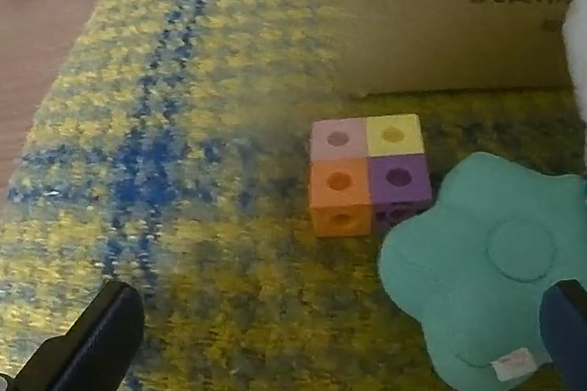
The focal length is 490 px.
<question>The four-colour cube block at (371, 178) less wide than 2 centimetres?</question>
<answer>No.</answer>
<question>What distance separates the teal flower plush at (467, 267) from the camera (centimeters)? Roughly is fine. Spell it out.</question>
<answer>Thirteen centimetres.</answer>
